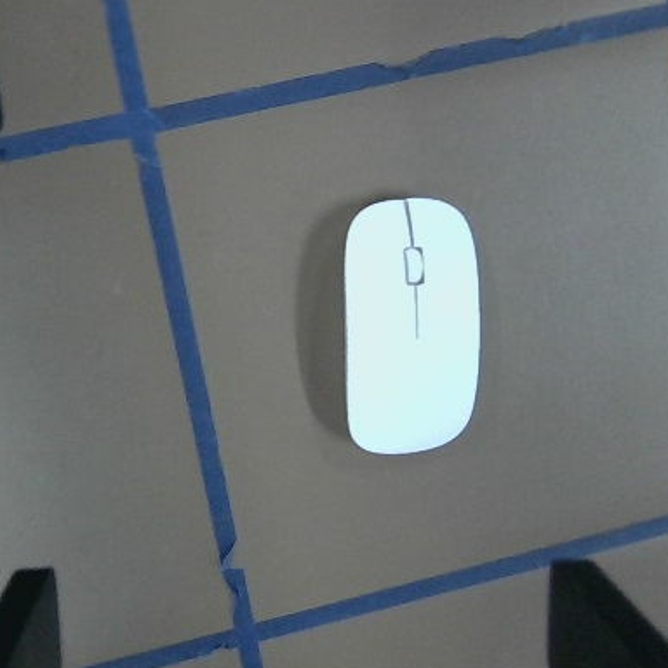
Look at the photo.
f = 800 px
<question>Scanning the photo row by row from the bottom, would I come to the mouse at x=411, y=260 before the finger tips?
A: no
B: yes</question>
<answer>A</answer>
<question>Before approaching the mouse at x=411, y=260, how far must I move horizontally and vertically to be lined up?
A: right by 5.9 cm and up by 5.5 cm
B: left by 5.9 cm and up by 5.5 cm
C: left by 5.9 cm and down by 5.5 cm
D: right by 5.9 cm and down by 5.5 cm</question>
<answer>A</answer>
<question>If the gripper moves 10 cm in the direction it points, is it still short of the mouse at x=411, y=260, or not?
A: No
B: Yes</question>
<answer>B</answer>
